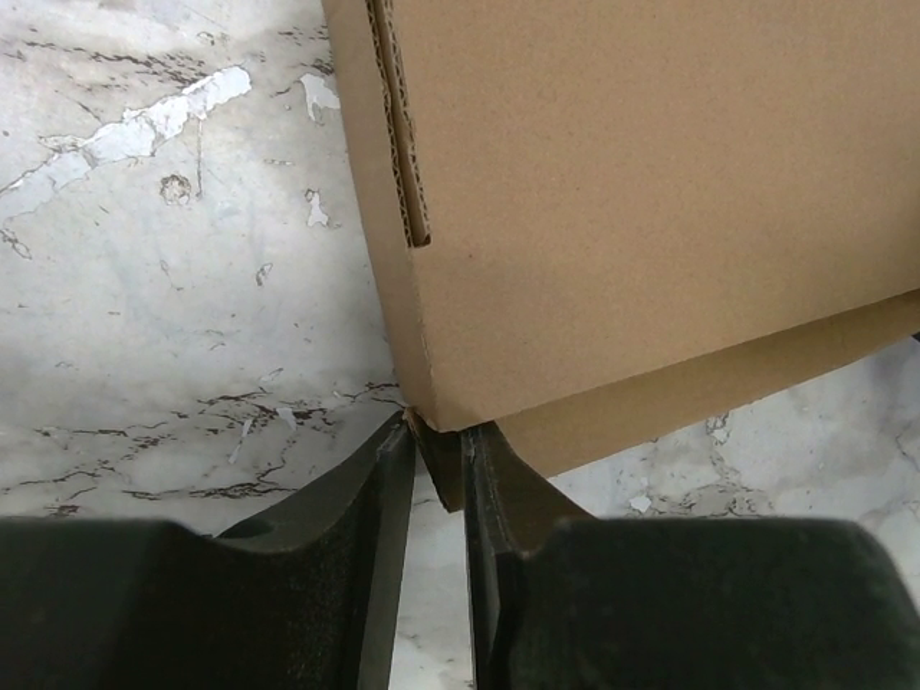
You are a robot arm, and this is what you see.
Distance from the fingertips to the brown paper box at (630, 204): 7.2 cm.
